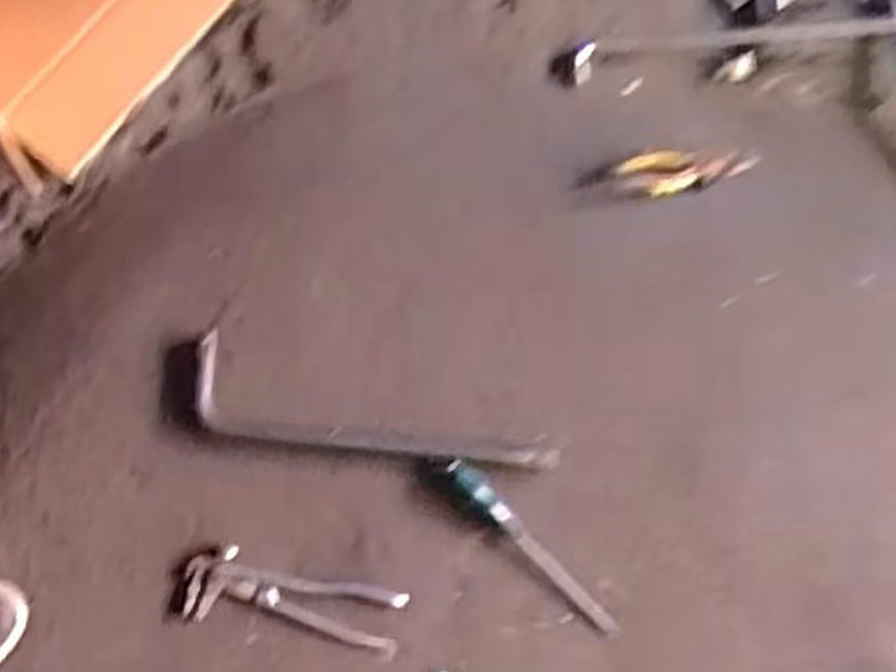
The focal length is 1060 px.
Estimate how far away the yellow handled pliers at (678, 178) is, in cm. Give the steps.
Edge pixels: (574, 187), (759, 157)
Physical size across the view ≈ 23.7 cm
Apparent size = √((759 - 574)² + (187 - 157)²) = 187 px
Distance from the camera = focal length × physical size / apparent size = 1060 × 23.7 / 187 = 134.3 cm
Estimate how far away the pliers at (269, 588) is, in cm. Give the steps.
Edge pixels: (182, 565), (405, 605)
Physical size across the view ≈ 25.4 cm
Apparent size = √((405 - 182)² + (605 - 565)²) = 227 px
Distance from the camera = focal length × physical size / apparent size = 1060 × 25.4 / 227 = 118.6 cm
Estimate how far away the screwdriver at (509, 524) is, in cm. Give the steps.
Edge pixels: (449, 460), (606, 634)
Physical size across the view ≈ 26.6 cm
Apparent size = √((606 - 449)² + (634 - 460)²) = 234 px
Distance from the camera = focal length × physical size / apparent size = 1060 × 26.6 / 234 = 120.5 cm
